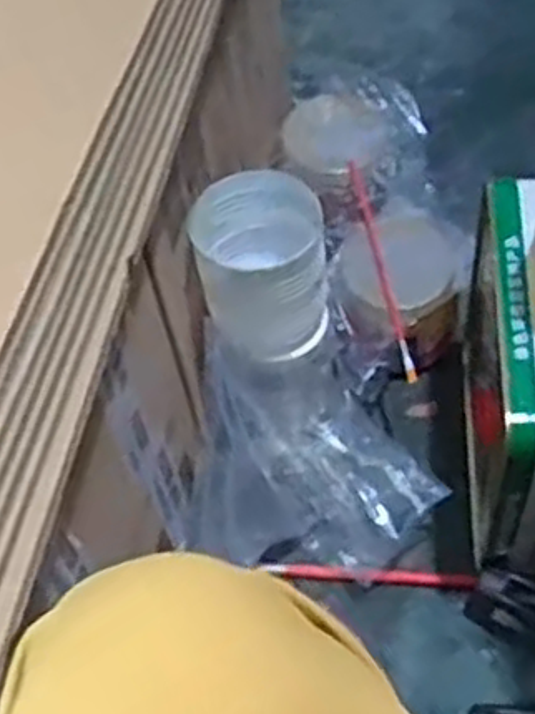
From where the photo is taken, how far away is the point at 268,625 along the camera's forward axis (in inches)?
14.15

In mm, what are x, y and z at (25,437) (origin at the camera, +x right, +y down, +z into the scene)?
(-117, 40, 519)

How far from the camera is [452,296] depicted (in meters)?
0.89

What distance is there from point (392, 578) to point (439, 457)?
0.424 ft

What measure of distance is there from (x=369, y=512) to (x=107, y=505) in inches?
9.68

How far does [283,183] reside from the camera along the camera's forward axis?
0.74 metres

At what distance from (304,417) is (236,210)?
0.17 meters

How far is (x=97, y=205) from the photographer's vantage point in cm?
57.0

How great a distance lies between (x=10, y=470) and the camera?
508mm

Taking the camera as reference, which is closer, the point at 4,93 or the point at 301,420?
the point at 4,93

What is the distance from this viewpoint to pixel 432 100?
1122 millimetres

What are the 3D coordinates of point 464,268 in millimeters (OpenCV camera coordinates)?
(169, -76, 884)

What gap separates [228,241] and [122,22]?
20.7 centimetres

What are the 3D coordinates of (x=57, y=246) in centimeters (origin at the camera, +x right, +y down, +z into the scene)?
(-10.4, -5.5, 53.7)

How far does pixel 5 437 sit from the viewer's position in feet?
1.65

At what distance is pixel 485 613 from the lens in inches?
31.43

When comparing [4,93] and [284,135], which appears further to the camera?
[284,135]

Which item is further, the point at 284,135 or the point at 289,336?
the point at 284,135

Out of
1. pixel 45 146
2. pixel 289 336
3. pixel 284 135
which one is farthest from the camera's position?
pixel 284 135

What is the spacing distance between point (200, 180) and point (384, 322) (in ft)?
0.65

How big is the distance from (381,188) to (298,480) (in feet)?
0.98

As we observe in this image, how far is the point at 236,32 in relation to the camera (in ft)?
2.72

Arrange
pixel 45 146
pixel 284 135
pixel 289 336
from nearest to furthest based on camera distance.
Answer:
pixel 45 146, pixel 289 336, pixel 284 135
